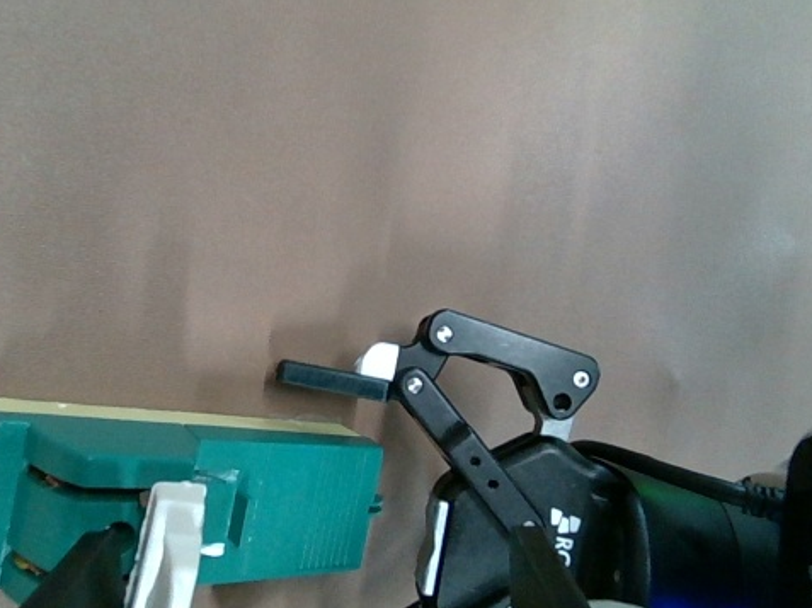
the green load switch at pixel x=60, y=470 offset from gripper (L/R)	Left by 6.2 centimeters
